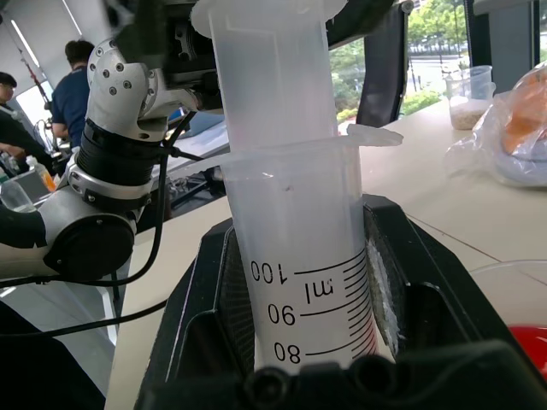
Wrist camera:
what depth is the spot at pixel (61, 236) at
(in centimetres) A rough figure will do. 26 centimetres
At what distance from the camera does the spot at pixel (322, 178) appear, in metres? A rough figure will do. 0.07 metres
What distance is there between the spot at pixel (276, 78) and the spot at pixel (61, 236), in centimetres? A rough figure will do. 25 centimetres
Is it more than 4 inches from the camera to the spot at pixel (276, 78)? no
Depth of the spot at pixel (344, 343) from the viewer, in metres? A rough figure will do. 0.08 metres
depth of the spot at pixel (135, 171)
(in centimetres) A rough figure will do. 27 centimetres
